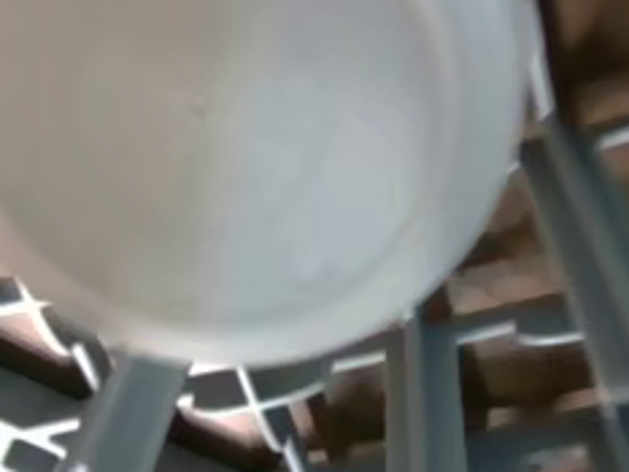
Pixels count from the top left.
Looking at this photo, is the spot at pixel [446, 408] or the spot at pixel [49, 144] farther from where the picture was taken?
spot at pixel [446, 408]
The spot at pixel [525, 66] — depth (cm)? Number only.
7.9
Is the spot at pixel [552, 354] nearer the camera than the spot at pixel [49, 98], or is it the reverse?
spot at pixel [49, 98]
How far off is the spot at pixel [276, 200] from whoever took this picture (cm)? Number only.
8.2
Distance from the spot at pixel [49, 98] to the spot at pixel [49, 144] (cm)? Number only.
0.4
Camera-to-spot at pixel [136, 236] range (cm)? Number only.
8.4
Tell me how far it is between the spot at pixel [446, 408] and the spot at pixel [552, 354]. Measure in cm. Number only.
4.8
